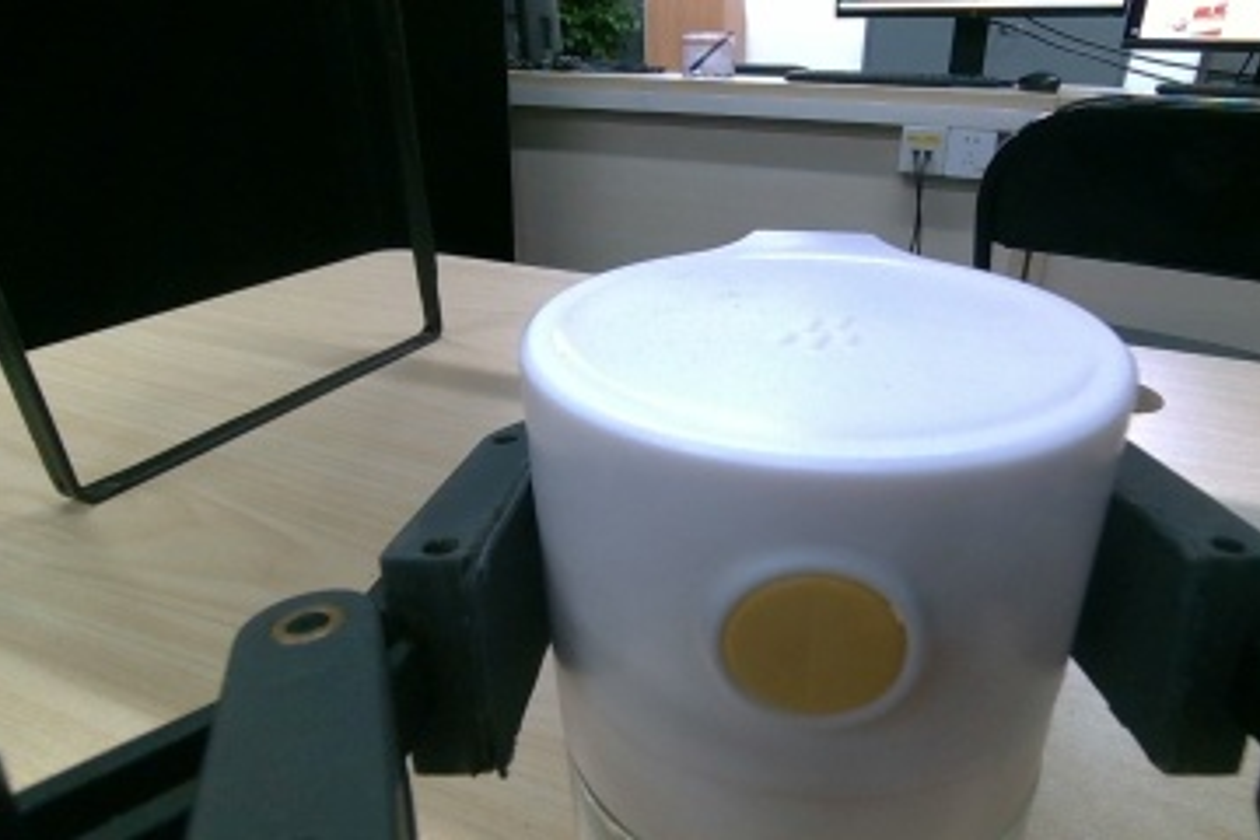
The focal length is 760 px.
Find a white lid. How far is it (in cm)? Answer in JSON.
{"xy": [827, 456], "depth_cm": 5.7}
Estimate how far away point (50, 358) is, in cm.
40.2
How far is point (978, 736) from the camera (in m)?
0.071
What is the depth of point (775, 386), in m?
0.066
